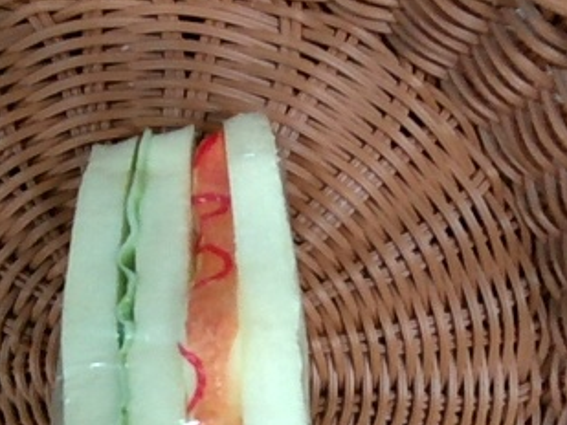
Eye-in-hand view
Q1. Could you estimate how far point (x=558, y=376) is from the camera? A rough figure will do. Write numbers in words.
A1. Nineteen centimetres.

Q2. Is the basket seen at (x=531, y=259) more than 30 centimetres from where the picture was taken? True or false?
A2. False.

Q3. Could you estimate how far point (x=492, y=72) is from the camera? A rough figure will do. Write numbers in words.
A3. Seventeen centimetres.

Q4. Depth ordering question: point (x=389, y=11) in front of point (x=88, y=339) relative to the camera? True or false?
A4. False.

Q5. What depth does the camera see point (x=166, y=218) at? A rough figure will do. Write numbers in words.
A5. Fifteen centimetres.

